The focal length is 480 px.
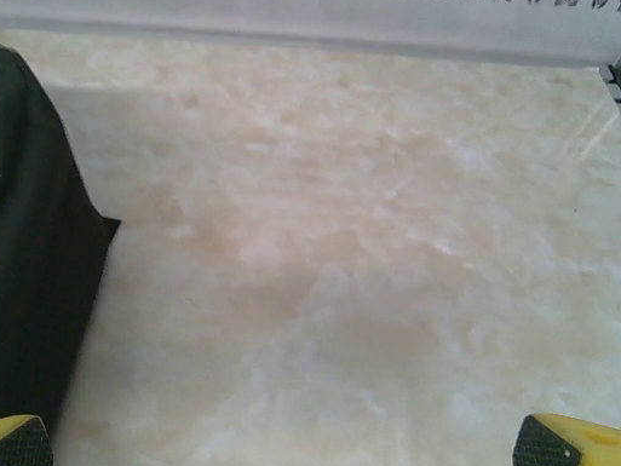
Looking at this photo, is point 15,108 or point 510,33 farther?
point 510,33

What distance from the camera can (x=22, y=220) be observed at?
19.1cm

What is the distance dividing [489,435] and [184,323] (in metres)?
0.180

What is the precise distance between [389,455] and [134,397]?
13.7 centimetres

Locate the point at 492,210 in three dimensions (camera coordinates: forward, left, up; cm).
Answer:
(35.1, -13.0, 1.6)

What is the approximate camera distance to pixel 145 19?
46.1cm

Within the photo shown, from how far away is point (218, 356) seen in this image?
263 millimetres

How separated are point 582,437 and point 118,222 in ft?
0.954

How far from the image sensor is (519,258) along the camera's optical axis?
328 millimetres

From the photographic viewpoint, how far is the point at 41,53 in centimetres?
40.7

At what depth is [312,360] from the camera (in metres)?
0.268

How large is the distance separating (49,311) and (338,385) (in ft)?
0.504

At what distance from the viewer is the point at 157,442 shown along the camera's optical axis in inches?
9.14

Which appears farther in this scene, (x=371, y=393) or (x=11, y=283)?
(x=371, y=393)

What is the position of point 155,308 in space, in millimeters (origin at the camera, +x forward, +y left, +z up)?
(277, 92, -45)

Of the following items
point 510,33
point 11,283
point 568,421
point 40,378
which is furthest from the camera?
point 510,33

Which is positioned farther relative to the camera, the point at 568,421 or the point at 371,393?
the point at 371,393

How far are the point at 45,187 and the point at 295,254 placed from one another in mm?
155

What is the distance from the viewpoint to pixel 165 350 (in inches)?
10.30

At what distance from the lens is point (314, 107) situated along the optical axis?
0.398 metres

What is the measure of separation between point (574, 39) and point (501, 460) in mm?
422

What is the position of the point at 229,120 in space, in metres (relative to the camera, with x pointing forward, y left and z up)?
(0.379, 0.065, 0.089)

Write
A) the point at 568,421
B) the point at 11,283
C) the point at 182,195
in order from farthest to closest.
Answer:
the point at 182,195 > the point at 11,283 > the point at 568,421
